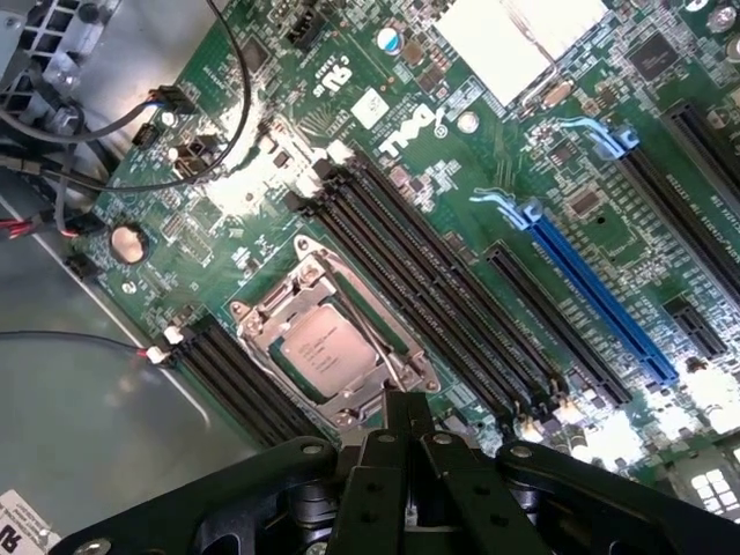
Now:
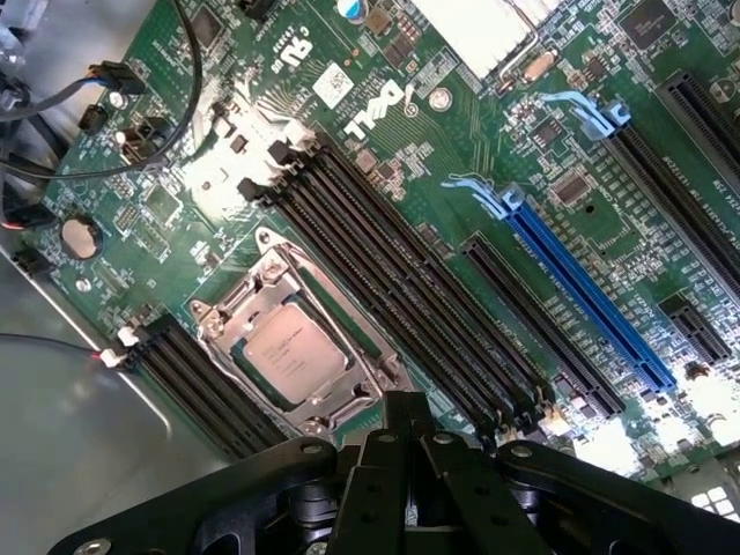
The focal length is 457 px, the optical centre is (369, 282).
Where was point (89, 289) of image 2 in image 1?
[134, 291]
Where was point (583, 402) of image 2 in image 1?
[593, 394]
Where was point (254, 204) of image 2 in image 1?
[297, 214]
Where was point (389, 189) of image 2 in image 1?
[419, 201]
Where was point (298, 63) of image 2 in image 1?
[338, 88]
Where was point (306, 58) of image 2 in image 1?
[346, 84]
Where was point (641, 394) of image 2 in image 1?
[646, 386]
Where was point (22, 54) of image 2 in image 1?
[77, 76]
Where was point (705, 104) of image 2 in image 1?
[704, 131]
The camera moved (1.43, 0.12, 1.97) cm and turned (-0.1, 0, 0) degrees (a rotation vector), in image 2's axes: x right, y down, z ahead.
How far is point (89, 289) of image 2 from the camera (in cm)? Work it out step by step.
Match in image 1: (134, 291)
Lens distortion: small
Without the rotation = (134, 291) rotated by (0.1, 0, 0) degrees = (134, 290)
Shift in x = 134 − 89 = 45 px
Pixels from centre = 134 − 369 = -235 px
Depth = (focal length × move right − pixels from centre × move ahead) / shift = (457 × 1.43 − (-235) × 1.97) / 45 = (653.51 − (-462.95)) / 45 = 1116.46 / 45 = 24.8 cm
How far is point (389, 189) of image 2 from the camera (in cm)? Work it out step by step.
Match in image 1: (419, 201)
Lens distortion: small
Without the rotation = (419, 201) rotated by (0.1, 0, 0) degrees = (419, 200)
Shift in x = 419 − 389 = 30 px
Pixels from centre = 419 − 369 = 50 px
Depth = (focal length × move right − pixels from centre × move ahead) / shift = (457 × 1.43 − 50 × 1.97) / 30 = (653.51 − 98.5) / 30 = 555.01 / 30 = 18.5 cm
